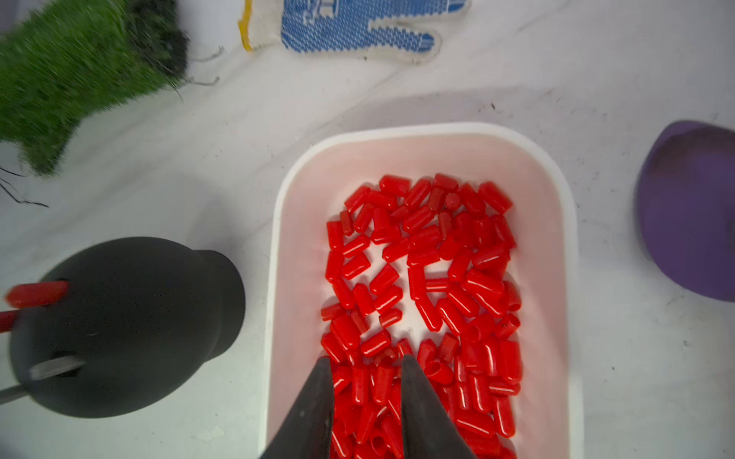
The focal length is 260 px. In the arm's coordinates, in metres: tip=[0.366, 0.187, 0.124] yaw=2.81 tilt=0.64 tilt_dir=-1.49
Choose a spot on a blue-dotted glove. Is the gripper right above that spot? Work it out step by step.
Blue-dotted glove: pixel (366, 27)
Going straight down, the gripper lands at: (403, 313)
Error right in the image ~ -0.031 m
Error up in the image ~ 0.226 m
Image right, in the arm's axes = (cos(yaw), sin(yaw)) = (cos(2.81), sin(2.81)) = (-0.946, 0.326)
Image up, in the arm's axes = (-sin(yaw), cos(yaw)) = (-0.326, -0.946)
Move = error right * image right + error up * image up = -0.031 * (-0.946, 0.326) + 0.226 * (-0.326, -0.946) = (-0.044, -0.224) m
Goal = tip + move = (0.366, 0.187) + (-0.044, -0.224) = (0.322, -0.037) m
Length of the move = sqrt((-0.044)**2 + (-0.224)**2) = 0.228 m
Lined up (within 0.02 m)? 0.228 >= 0.02, so no
